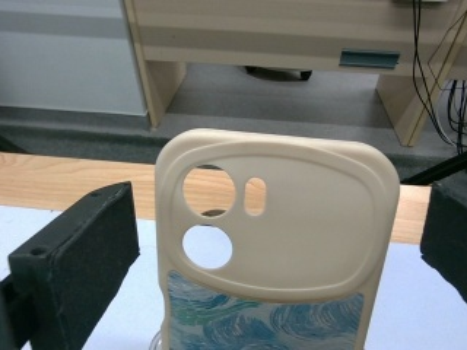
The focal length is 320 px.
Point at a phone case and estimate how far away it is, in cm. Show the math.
Position in the image: (273, 234)
Opposite edges: (156, 239), (388, 239)
Size in the image = 388 - 156 = 232 px
Physical size ≈ 8.0 cm
Depth = focal length × physical size / size in the image = 320 × 8.0 / 232 = 11.0 cm
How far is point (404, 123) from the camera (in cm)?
144.7
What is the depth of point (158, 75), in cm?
145.8
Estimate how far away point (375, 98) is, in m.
1.776
